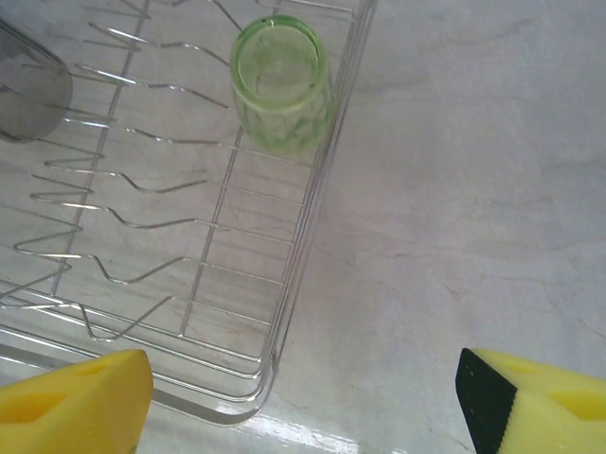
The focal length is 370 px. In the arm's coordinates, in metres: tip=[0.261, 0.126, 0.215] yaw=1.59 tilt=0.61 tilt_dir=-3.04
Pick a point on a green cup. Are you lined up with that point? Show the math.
Green cup: pixel (278, 61)
Where the gripper would land if lowered straight down: (319, 311)
Gap right in the image ≈ -0.018 m
Gap up in the image ≈ 0.145 m
Image right, in the arm's axes = (cos(yaw), sin(yaw)) = (cos(1.59), sin(1.59)) = (-0.019, 1.000)
Image up, in the arm's axes = (-sin(yaw), cos(yaw)) = (-1.000, -0.019)
Move = gap right × image right + gap up × image up = -0.018 × (-0.019, 1.000) + 0.145 × (-1.000, -0.019) = (-0.145, -0.021) m
New position = tip + move = (0.261, 0.126) + (-0.145, -0.021) = (0.116, 0.105) m
Length of the move = √((-0.145)² + (-0.021)²) = 0.147 m
Lined up (within 0.02 m)? 0.147 ≥ 0.02, so no
